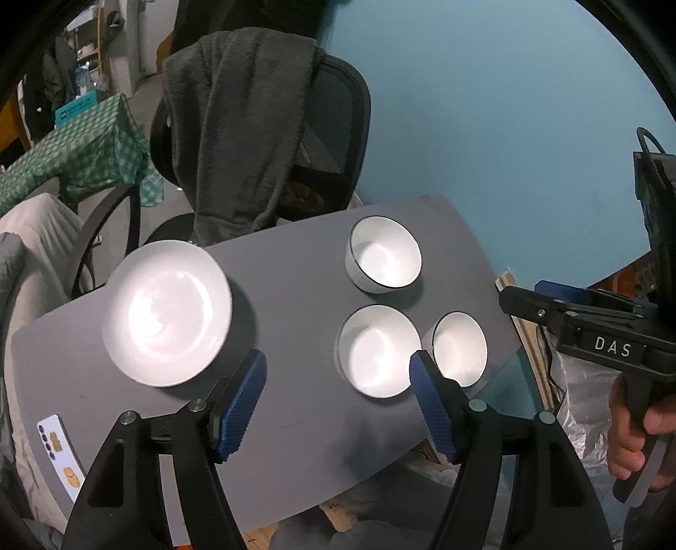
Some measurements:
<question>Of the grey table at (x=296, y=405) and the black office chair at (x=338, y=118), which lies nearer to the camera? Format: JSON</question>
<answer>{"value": "grey table"}</answer>
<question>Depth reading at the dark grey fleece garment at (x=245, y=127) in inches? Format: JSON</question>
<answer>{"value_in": 14.5}</answer>
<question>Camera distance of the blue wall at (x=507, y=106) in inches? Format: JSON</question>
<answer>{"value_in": 11.4}</answer>
